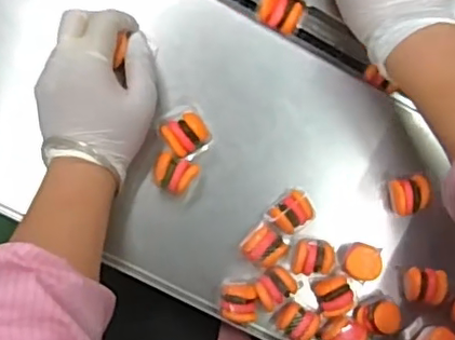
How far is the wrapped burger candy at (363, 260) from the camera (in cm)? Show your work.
Endpoints: (340, 262), (383, 262)
Real size ~ 3.6 cm
Apparent size = 383 - 340 = 43 px
Focal length ~ 620 px
Distance from the camera = focal length * real size / apparent size = 620 * 3.6 / 43 = 51.9 cm
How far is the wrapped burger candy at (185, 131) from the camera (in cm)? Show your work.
Endpoints: (173, 113), (194, 156)
Real size ~ 3.8 cm
Apparent size = sqrt((194 - 173)**2 + (156 - 113)**2) = 48 px
Distance from the camera = focal length * real size / apparent size = 620 * 3.8 / 48 = 49.1 cm
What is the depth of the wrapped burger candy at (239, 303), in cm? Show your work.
Endpoints: (239, 281), (239, 324)
Real size ~ 3.6 cm
Apparent size = 324 - 281 = 43 px
Distance from the camera = focal length * real size / apparent size = 620 * 3.6 / 43 = 51.9 cm
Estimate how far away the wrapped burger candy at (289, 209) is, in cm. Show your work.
Endpoints: (270, 224), (304, 193)
Real size ~ 3.9 cm
Apparent size = sqrt((304 - 270)**2 + (224 - 193)**2) = 46 px
Distance from the camera = focal length * real size / apparent size = 620 * 3.9 / 46 = 52.6 cm
